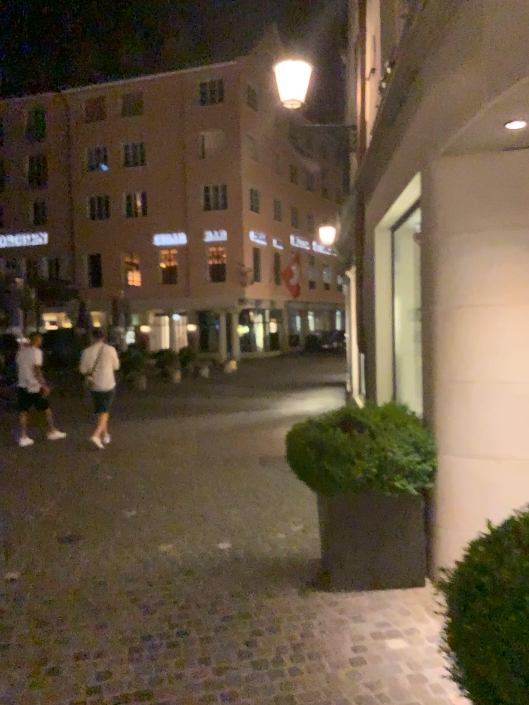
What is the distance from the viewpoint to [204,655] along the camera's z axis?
304cm

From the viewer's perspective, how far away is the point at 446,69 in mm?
3150

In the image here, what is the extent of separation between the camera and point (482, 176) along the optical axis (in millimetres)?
3537

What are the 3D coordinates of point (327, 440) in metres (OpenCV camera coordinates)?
(0.40, 0.60, 3.71)

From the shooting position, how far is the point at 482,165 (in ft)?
11.6

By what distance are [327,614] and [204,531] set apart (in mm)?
1729

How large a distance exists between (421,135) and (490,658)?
308 centimetres

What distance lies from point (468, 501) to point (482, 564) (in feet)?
7.65

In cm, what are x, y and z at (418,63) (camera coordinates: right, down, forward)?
(96, -173, 365)

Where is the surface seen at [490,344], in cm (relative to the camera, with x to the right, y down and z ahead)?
(136, 0, 356)

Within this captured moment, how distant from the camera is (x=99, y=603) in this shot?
12.1 ft

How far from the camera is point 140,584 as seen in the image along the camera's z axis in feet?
12.9

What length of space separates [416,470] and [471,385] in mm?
625

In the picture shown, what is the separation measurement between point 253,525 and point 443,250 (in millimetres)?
2744

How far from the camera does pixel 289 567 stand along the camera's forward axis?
13.3 ft

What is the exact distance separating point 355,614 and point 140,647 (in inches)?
46.9

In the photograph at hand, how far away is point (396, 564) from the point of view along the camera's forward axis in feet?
12.2

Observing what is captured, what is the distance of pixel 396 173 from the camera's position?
14.8 ft
